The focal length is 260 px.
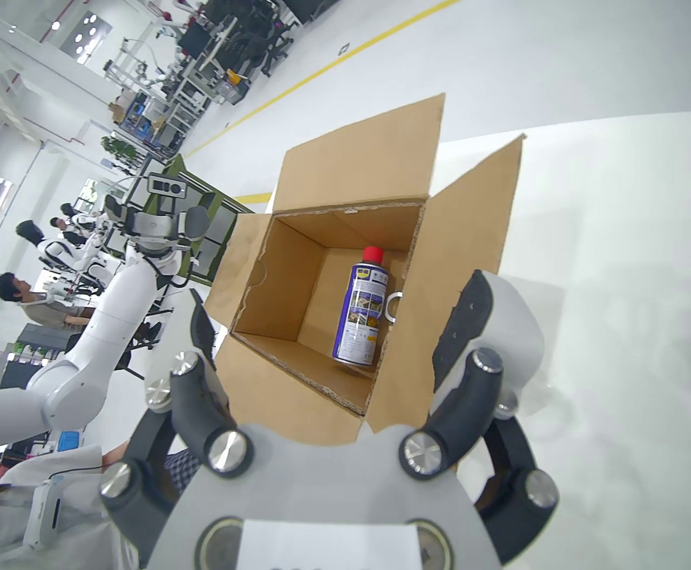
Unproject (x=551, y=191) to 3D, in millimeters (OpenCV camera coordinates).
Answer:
(292, -114, 336)

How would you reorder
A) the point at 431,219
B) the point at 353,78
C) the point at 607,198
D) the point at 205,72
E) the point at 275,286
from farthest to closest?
1. the point at 205,72
2. the point at 353,78
3. the point at 275,286
4. the point at 607,198
5. the point at 431,219

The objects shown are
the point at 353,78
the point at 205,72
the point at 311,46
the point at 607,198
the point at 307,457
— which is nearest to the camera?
the point at 307,457

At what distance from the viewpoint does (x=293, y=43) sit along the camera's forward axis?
3072mm

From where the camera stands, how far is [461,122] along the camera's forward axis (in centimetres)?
126.2

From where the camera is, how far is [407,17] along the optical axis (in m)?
1.843

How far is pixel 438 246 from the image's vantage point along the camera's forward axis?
221 mm

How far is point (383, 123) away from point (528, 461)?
1.148 ft

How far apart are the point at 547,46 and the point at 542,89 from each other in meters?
0.287

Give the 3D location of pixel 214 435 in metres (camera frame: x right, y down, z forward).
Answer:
(-0.030, 0.039, 0.061)

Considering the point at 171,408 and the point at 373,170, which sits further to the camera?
the point at 373,170

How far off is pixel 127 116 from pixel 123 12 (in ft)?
6.874

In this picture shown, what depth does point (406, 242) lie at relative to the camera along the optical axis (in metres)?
0.394

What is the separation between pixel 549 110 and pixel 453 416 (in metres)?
1.469

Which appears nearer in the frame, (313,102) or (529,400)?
(529,400)

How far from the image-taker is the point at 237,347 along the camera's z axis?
416 mm

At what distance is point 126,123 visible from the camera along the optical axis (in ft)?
13.119

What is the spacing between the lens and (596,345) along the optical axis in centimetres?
26.1

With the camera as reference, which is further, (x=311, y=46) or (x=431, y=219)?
(x=311, y=46)

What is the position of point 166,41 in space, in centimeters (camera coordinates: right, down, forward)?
(-279.3, -379.9, 384.2)

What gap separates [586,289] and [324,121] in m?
2.167

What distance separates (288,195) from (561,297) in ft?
1.386

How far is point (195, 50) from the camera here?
2.964m
